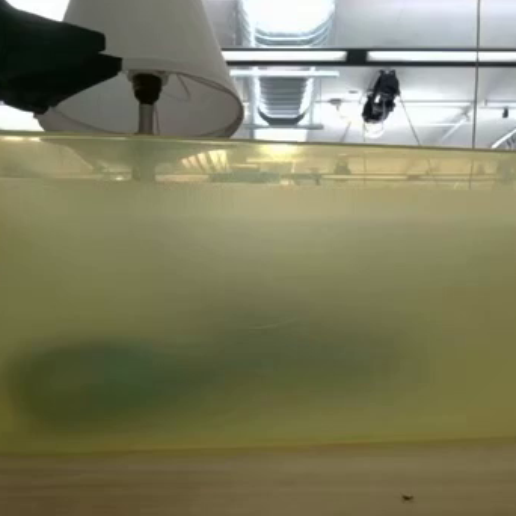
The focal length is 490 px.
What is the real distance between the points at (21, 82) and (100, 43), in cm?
11.0
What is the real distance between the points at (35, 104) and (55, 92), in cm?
3.3
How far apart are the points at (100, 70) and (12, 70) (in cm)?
8.7
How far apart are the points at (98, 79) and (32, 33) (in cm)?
7.7
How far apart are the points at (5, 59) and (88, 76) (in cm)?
8.7
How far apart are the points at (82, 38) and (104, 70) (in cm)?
6.4
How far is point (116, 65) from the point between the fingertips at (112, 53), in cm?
2.8
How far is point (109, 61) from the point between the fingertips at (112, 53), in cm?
3.0
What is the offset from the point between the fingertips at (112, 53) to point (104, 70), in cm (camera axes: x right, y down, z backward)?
-1.5, 0.3, -2.7
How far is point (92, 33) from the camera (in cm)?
34.4
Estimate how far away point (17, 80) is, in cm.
40.3
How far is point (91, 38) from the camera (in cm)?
34.4
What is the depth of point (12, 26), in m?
0.331
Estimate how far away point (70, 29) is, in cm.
33.8
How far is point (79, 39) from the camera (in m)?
0.341
